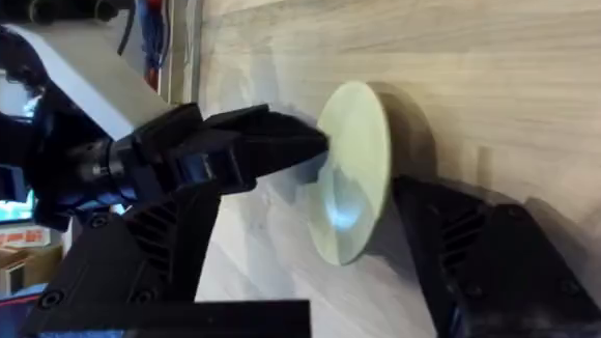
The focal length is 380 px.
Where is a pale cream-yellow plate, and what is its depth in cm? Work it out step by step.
Pixel: (348, 190)
Edge pixels: (335, 263), (364, 84)
Apparent size = sqrt((364 - 335)^2 + (263 - 84)^2) = 181 px
Actual size: about 10.6 cm
Depth = focal length * actual size / apparent size = 380 * 10.6 / 181 = 22.3 cm
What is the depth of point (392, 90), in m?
0.231
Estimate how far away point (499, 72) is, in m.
0.176
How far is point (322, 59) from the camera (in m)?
0.288
